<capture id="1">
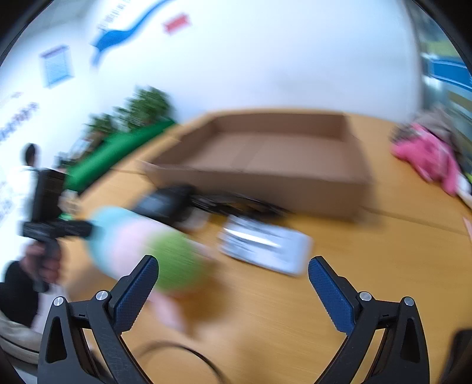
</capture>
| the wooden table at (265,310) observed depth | 17 cm |
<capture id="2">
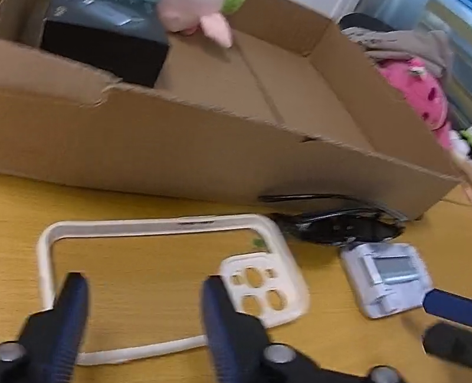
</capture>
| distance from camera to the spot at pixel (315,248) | 27 cm |
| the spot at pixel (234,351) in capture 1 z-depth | 14 cm |
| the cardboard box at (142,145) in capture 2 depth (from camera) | 17 cm |
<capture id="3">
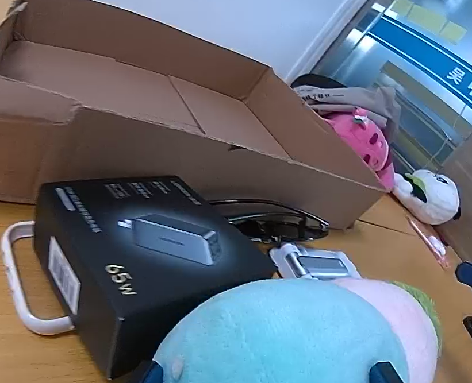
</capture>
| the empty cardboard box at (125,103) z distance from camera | 38 cm |
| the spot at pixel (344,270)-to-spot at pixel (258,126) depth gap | 26 cm |
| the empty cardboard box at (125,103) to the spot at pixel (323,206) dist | 24 cm |
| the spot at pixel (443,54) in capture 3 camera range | 90 cm |
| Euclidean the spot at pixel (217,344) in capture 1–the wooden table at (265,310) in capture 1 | 7 cm |
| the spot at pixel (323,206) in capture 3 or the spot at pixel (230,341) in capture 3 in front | The spot at pixel (230,341) in capture 3 |
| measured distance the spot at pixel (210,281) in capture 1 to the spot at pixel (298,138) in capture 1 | 46 cm |
